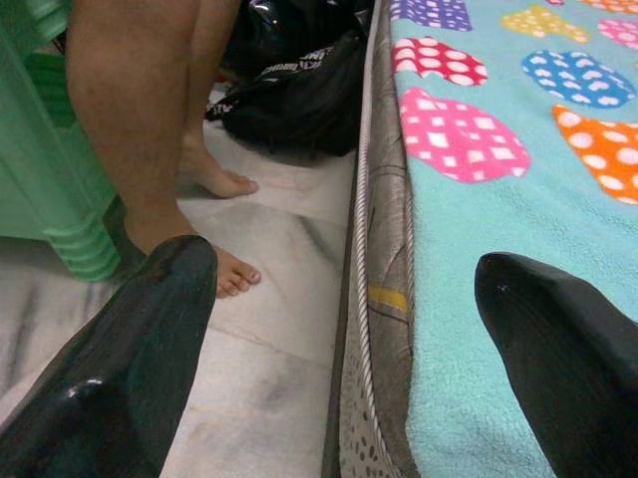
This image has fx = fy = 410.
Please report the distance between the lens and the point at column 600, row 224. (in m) 0.298
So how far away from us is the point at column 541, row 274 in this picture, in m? 0.078
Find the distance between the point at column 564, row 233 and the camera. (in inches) 11.3
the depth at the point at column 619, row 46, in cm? 57.0
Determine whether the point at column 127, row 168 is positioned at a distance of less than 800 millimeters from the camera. yes
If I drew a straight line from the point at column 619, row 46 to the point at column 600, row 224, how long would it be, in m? 0.429
